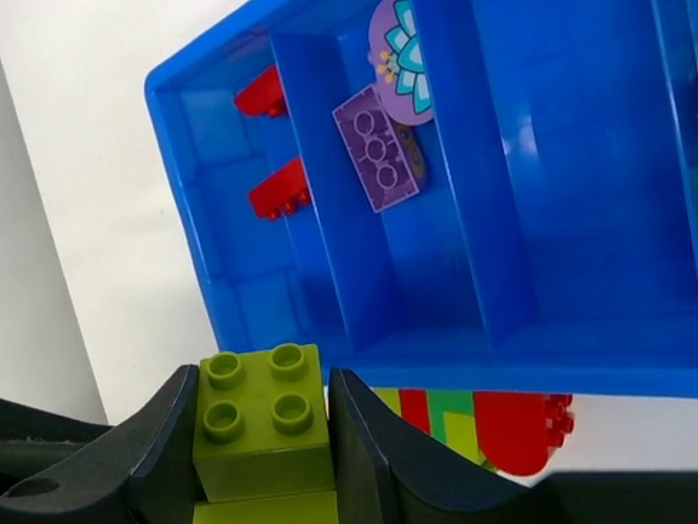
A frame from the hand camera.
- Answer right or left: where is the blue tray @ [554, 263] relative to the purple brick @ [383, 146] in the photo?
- Right
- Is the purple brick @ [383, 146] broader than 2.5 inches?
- Nope
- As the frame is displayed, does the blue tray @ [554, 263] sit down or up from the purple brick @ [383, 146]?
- Down
